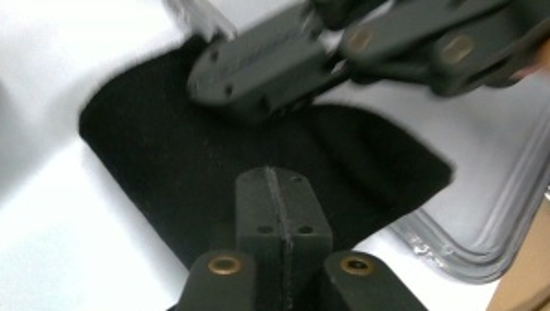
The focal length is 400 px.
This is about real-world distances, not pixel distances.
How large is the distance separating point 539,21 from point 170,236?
0.100 metres

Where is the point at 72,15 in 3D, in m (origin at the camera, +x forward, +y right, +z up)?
(0.147, -0.077, 0.054)

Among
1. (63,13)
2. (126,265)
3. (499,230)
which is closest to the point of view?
(126,265)

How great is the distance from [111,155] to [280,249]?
0.075 metres

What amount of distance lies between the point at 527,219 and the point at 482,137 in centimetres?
4.3

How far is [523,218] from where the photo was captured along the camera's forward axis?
19.6cm

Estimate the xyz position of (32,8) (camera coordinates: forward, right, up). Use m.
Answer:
(0.142, -0.091, 0.055)

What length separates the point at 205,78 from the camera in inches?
4.16

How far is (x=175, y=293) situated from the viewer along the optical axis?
12.8 centimetres

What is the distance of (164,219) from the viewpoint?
109mm

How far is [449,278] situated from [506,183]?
0.202 ft

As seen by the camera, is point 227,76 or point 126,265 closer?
point 227,76

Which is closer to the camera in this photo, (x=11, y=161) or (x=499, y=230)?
(x=11, y=161)

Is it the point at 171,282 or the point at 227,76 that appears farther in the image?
the point at 171,282

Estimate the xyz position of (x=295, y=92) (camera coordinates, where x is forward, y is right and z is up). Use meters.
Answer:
(0.116, 0.005, 0.018)

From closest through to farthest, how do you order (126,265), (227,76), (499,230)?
(227,76) < (126,265) < (499,230)

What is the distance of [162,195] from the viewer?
11.0cm

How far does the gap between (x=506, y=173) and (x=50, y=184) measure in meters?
0.202

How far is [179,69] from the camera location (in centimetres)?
12.2

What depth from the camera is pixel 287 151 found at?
0.126m

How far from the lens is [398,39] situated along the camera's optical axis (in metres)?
0.101

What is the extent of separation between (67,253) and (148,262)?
26mm

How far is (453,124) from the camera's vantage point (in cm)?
20.2
